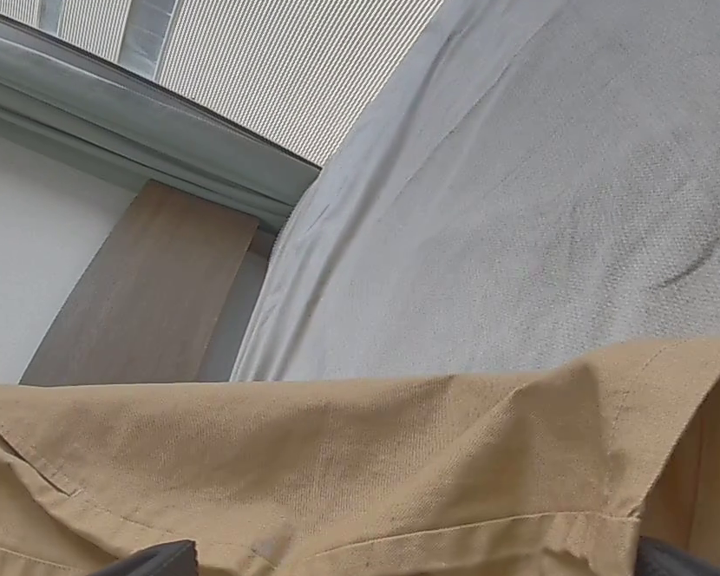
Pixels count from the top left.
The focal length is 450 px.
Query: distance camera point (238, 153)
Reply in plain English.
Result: Point (238, 153) has a depth from the camera of 129.4 centimetres.
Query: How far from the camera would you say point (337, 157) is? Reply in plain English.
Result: The camera depth at point (337, 157) is 115.2 centimetres.
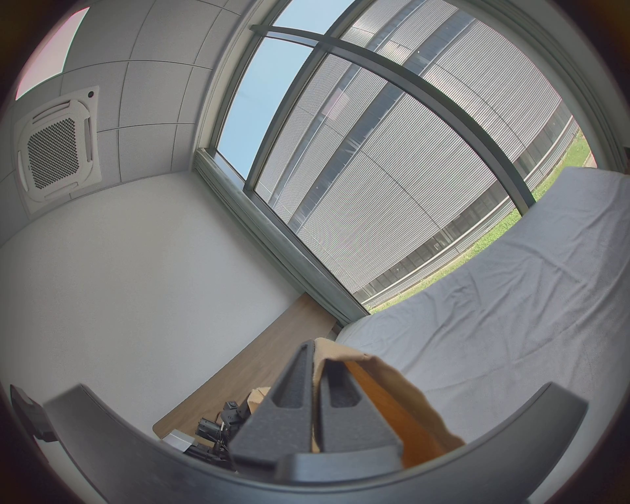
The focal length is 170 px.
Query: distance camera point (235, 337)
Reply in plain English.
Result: Point (235, 337) has a depth from the camera of 101.6 centimetres.
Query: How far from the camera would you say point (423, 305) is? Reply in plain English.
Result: The camera depth at point (423, 305) is 80.0 centimetres.
